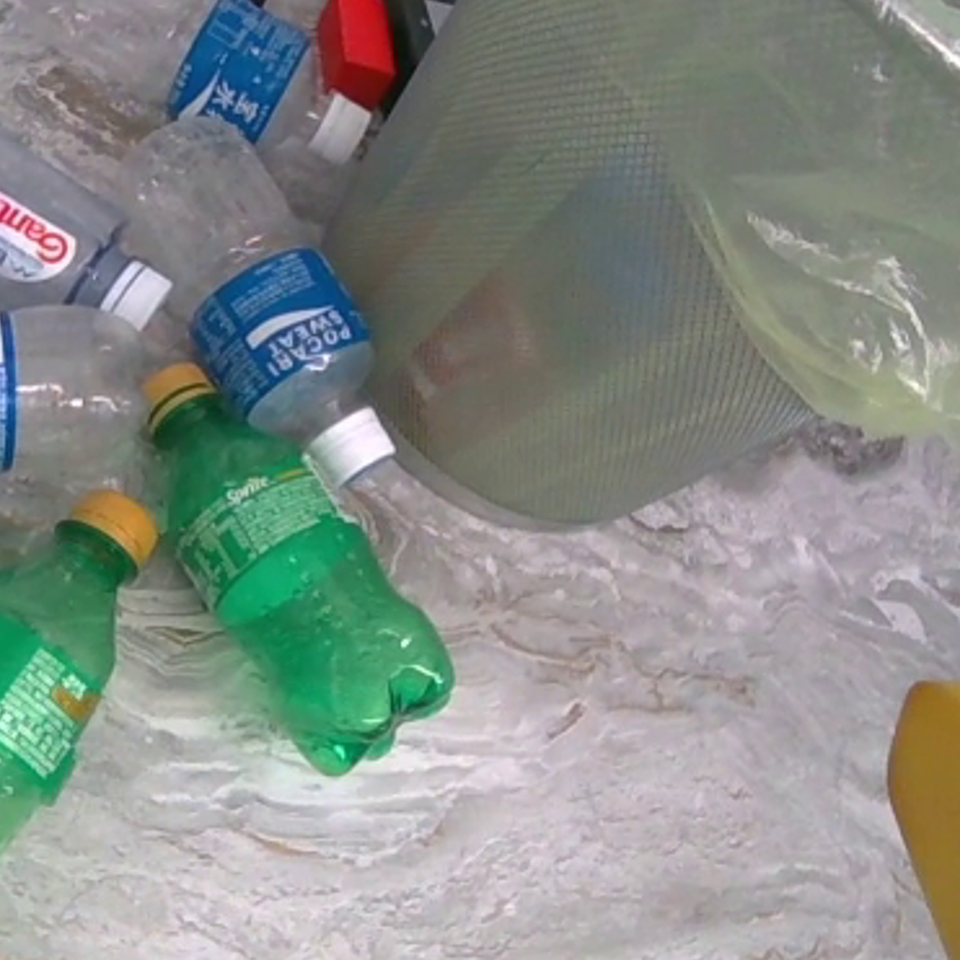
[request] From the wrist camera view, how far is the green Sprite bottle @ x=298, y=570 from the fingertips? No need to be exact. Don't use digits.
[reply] Two hundred fifty-five millimetres.
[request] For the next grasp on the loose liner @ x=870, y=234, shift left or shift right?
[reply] Right.
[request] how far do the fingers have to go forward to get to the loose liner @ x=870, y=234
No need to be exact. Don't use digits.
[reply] One hundred seventy-six millimetres.
